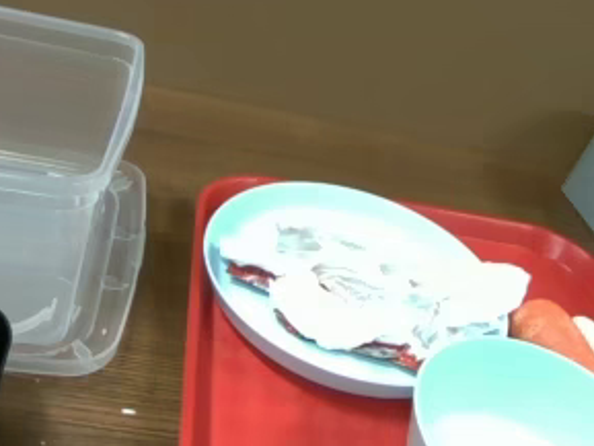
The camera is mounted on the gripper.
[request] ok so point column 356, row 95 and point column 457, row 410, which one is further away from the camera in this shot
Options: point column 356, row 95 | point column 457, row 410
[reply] point column 356, row 95
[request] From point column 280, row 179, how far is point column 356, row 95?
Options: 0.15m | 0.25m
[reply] 0.15m
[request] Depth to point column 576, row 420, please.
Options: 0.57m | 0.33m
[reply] 0.33m
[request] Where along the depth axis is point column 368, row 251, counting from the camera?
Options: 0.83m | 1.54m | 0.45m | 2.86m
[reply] 0.45m
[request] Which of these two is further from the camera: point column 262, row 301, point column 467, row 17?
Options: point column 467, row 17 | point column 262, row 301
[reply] point column 467, row 17
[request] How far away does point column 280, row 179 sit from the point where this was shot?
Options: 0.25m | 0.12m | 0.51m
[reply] 0.51m
